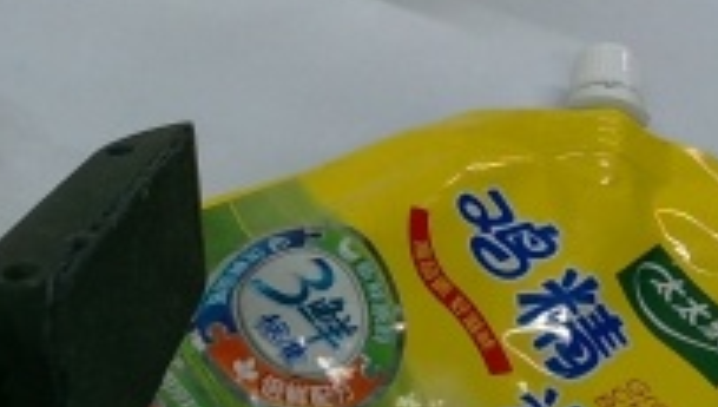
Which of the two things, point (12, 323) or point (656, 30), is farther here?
point (656, 30)

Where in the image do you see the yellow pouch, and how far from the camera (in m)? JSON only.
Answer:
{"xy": [525, 345], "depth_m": 0.162}

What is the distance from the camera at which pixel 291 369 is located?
140 millimetres

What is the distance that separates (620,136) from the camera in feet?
0.62

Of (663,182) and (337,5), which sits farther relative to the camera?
(337,5)

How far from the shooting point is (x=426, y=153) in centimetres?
18.1

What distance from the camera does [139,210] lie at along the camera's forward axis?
0.268ft

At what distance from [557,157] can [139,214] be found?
0.419 feet

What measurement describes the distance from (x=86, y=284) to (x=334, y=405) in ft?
0.25

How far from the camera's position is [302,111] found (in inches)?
7.94

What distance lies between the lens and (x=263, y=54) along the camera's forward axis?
0.21 m

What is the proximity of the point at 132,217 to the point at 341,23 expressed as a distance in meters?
0.15

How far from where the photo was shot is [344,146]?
0.20 metres

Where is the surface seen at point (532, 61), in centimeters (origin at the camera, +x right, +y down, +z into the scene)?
(5.1, -4.2, 22.1)

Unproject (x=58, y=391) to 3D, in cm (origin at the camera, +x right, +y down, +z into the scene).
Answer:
(-2.5, 1.5, 6.8)

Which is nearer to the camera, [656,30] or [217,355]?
[217,355]

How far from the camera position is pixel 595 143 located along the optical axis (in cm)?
18.8
